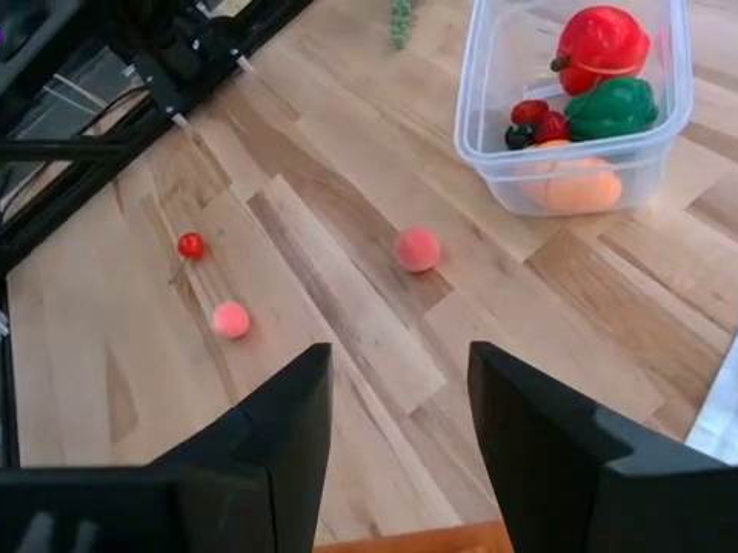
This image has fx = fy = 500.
### Are the gripper fingertips closer than 0.1 metres to the green pepper at (x=615, y=112)?
no

